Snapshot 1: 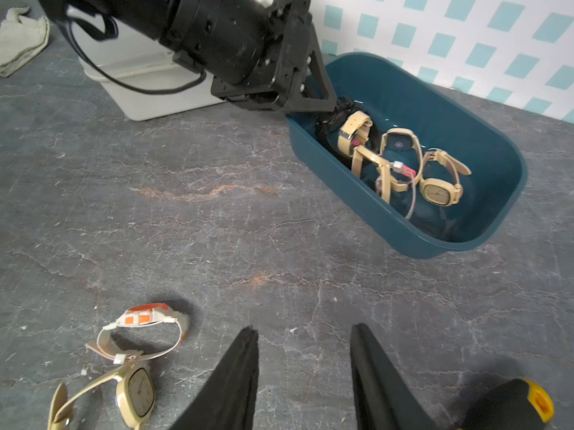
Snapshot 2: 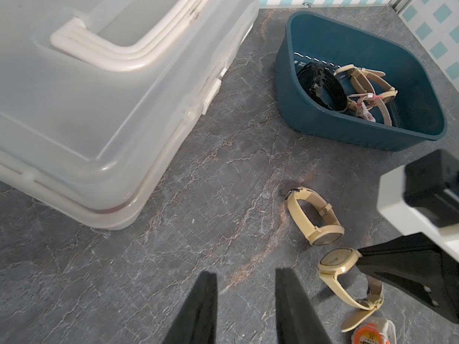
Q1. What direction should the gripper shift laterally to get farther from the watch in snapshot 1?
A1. right

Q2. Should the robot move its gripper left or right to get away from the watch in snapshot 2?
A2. left

